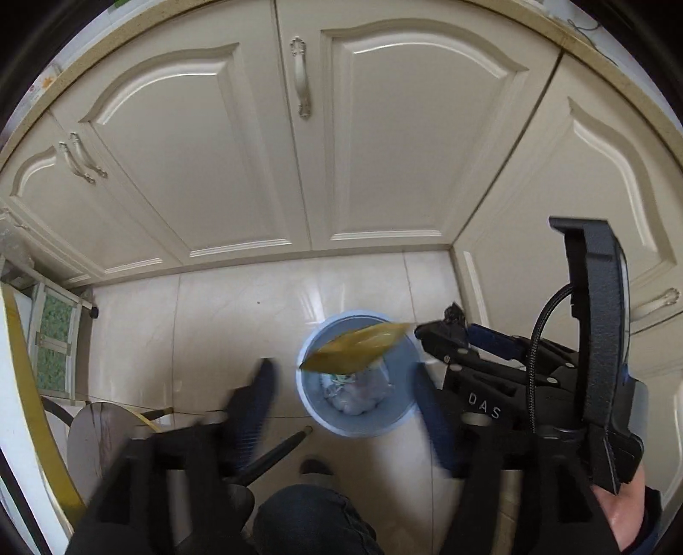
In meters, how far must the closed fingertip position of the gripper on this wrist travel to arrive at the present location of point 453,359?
0.075

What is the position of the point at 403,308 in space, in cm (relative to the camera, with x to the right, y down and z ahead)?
(18.5, 2.7, 84.1)

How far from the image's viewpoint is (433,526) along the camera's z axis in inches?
23.91

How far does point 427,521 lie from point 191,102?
1164 millimetres

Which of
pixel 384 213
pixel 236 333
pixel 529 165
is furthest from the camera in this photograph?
pixel 236 333

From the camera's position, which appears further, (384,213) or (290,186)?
(384,213)

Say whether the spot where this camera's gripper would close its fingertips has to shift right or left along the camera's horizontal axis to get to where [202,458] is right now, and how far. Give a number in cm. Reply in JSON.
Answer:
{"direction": "left", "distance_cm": 4.2}

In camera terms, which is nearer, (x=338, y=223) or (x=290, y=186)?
(x=290, y=186)

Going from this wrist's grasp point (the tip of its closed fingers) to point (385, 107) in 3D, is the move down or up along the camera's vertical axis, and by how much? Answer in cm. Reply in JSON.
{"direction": "up", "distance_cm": 34.3}

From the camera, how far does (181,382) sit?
2.477 feet

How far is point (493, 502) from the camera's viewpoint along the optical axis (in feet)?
0.156

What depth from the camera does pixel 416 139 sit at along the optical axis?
0.426 m

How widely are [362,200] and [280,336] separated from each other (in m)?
0.463

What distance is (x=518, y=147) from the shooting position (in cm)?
40.6

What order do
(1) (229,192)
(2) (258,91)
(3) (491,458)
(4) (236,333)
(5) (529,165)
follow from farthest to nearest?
1. (4) (236,333)
2. (1) (229,192)
3. (5) (529,165)
4. (2) (258,91)
5. (3) (491,458)

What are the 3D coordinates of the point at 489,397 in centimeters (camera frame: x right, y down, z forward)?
(7.0, 4.7, 11.3)

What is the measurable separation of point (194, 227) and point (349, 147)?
0.446 m

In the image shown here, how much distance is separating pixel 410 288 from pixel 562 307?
50.7cm

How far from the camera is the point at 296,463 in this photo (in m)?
0.689

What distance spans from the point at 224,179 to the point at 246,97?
206 mm

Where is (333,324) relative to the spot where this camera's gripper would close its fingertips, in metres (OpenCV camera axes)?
(-0.021, 0.016, 0.428)

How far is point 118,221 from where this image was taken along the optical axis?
50.6 centimetres

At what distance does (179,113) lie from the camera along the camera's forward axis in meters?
0.302

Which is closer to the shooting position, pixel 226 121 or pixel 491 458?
pixel 491 458

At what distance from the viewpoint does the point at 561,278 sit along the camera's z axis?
388mm

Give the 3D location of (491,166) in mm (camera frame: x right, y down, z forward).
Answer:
(318, -286, 477)

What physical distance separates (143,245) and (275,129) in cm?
56.0
